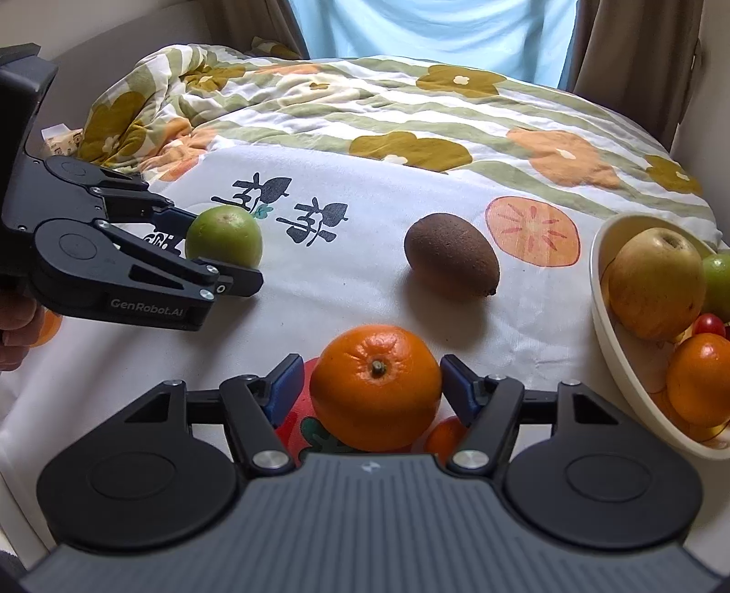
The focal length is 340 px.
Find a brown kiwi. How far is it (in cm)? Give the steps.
Pixel: (450, 256)
Edge pixels: (411, 226), (496, 290)
Size in pixels = sqrt((496 - 411)**2 + (290 - 226)**2) = 106 px
Actual size ~ 6.3 cm
Distance from the camera = focal length * actual size / size in pixels = 340 * 6.3 / 106 = 20.2 cm
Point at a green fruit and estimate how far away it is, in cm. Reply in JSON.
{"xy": [224, 233], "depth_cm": 18.7}
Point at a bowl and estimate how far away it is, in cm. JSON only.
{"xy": [644, 373], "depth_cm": 15.3}
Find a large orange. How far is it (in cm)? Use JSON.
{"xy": [376, 379], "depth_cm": 11.3}
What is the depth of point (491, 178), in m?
0.578
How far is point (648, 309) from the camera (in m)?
0.146
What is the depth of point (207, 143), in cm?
76.7
